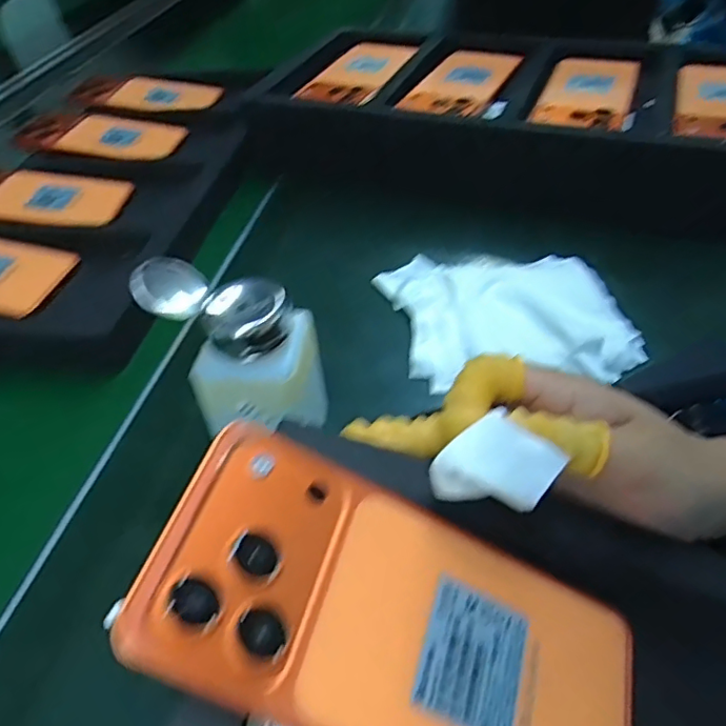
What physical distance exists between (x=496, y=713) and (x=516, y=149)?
16.41 inches

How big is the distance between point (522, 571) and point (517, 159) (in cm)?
37.0

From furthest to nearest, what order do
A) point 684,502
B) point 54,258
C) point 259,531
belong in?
point 54,258
point 684,502
point 259,531

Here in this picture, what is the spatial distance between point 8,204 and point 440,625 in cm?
52.5

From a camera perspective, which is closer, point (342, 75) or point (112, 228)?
point (112, 228)

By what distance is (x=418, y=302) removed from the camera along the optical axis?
41.4cm

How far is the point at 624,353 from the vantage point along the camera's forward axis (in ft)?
1.220

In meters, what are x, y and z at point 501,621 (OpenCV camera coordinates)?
(0.046, 0.085, 0.198)

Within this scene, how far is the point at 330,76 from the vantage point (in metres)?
0.616

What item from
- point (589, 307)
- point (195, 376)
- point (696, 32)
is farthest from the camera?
point (696, 32)

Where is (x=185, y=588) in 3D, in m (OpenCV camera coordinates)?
(-0.048, 0.061, 0.163)

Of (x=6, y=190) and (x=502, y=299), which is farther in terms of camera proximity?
(x=6, y=190)

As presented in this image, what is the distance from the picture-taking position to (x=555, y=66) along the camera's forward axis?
609mm

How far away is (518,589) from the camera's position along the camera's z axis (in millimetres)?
210

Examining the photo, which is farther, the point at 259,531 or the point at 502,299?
the point at 502,299

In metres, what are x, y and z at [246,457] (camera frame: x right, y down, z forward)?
(-0.037, 0.030, 0.192)

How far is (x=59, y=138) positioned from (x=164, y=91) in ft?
0.454

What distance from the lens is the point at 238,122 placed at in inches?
23.75

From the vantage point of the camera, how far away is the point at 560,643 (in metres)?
0.205

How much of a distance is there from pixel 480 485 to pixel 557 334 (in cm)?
20.6

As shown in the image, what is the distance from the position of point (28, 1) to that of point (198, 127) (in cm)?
217.6

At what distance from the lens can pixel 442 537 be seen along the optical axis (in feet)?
0.683

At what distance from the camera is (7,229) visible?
1.673 feet
